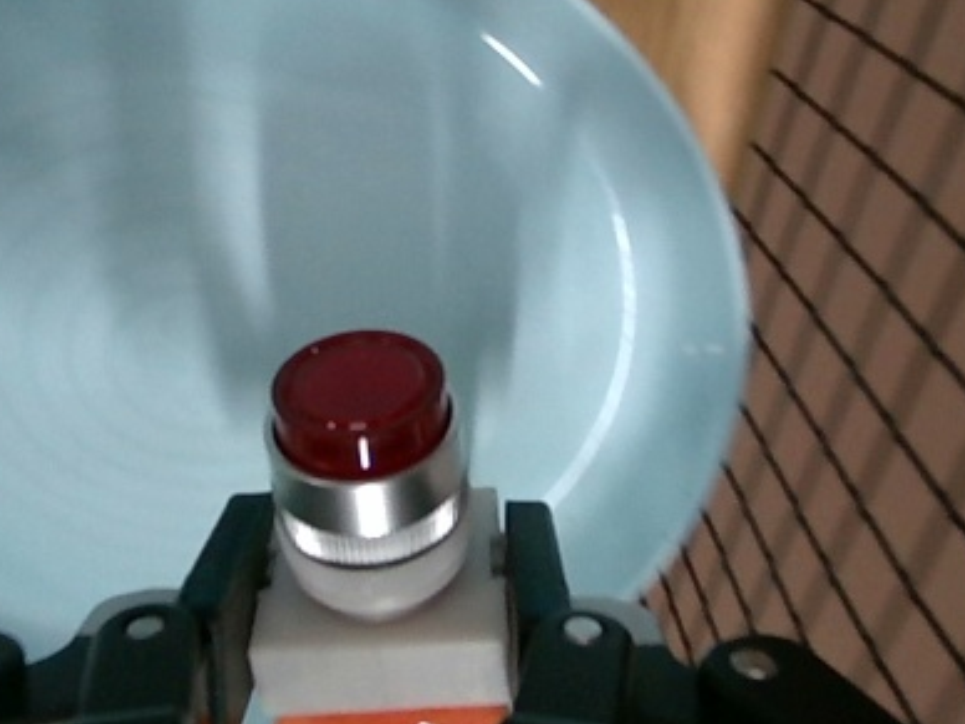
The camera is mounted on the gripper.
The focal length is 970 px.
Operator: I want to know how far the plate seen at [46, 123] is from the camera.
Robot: I'd say 15.2 cm.
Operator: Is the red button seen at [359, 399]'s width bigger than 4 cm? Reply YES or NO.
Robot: NO.
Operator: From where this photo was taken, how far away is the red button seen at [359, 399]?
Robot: The camera is 12.4 cm from the red button seen at [359, 399].
